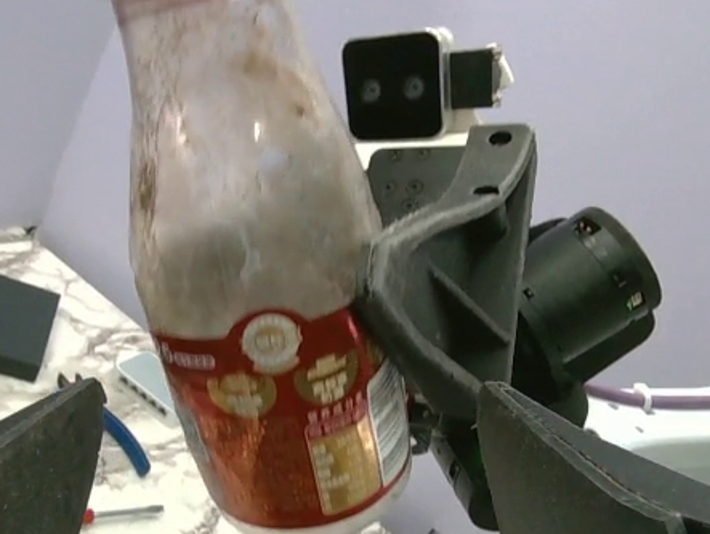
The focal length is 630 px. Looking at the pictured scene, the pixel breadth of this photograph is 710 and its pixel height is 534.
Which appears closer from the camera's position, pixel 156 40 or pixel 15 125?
pixel 156 40

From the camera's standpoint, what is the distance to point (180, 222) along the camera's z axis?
0.398ft

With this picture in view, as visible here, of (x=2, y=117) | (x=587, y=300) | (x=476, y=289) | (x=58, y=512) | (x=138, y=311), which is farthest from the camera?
(x=138, y=311)

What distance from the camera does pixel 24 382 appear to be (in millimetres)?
650

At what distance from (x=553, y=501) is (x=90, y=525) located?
0.55 m

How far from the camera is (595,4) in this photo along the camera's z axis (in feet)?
2.15

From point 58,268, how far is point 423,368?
85.4 cm

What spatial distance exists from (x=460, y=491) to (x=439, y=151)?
0.18 metres

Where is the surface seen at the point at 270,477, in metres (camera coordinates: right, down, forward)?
(-0.020, 0.049, 0.141)

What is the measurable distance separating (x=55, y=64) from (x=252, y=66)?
0.83 m

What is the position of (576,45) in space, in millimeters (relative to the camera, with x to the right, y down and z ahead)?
(222, -222, 664)

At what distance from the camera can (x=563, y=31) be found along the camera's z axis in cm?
66.6

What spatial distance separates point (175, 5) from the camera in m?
0.12

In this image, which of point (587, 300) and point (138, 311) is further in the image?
point (138, 311)

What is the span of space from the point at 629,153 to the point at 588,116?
2.17 inches

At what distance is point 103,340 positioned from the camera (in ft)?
2.59

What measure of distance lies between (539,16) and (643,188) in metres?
0.20

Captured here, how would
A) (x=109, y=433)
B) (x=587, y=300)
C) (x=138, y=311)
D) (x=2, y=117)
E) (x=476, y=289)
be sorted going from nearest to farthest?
(x=476, y=289) < (x=587, y=300) < (x=109, y=433) < (x=2, y=117) < (x=138, y=311)

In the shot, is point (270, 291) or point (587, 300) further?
point (587, 300)

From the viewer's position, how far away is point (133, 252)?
0.13 meters

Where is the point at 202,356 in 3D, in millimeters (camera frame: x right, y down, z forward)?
(-32, 19, 129)

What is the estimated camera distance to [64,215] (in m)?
0.94

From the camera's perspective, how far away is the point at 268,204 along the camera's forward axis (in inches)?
4.73
